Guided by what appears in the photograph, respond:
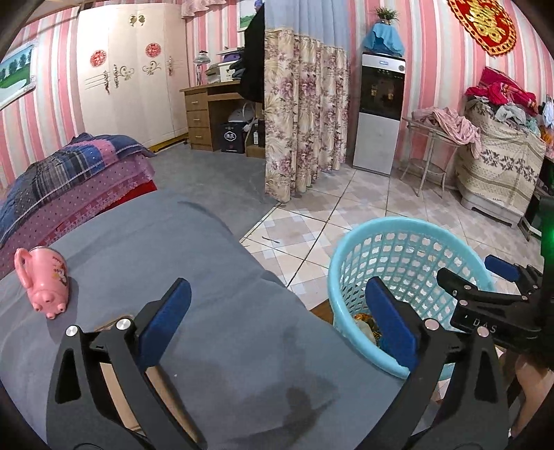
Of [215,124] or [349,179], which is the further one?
[215,124]

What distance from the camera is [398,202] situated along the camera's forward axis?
1.287m

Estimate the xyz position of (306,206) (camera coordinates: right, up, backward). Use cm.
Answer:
(17.3, 8.3, -124.3)

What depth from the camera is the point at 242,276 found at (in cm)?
22.6

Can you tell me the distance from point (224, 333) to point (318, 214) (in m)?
1.051

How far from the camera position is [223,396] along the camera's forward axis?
0.403 ft

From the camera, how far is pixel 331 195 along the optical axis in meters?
1.344

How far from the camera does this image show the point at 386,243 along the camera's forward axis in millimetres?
312

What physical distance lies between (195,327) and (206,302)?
0.030 m

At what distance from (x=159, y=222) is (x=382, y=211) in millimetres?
1230

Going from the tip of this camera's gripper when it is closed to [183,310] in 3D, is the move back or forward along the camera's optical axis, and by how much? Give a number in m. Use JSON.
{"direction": "back", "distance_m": 0.033}

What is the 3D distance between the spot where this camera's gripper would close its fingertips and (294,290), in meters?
0.694

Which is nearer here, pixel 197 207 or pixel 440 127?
pixel 197 207

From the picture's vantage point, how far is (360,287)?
1.168 feet

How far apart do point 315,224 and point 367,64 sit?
4.335 ft

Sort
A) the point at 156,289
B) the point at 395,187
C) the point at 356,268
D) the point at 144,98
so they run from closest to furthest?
the point at 156,289, the point at 356,268, the point at 395,187, the point at 144,98

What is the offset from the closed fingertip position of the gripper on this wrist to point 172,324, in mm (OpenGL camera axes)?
(-49, -14, 47)

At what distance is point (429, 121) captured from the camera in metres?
1.076

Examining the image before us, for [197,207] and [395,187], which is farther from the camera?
[395,187]

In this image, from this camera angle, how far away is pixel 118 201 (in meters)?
0.931

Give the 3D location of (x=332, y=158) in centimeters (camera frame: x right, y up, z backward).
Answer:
(39.8, 44.6, -146.4)

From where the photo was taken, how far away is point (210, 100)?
1.809 m

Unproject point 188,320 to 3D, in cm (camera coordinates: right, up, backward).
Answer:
(-8.5, -9.7, -17.7)

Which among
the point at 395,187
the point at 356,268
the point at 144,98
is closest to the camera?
the point at 356,268

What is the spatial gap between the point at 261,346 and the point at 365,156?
5.821 feet

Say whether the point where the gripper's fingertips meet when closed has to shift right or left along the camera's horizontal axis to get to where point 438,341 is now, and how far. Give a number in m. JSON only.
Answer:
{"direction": "right", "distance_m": 0.058}

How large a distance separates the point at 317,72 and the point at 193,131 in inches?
65.72
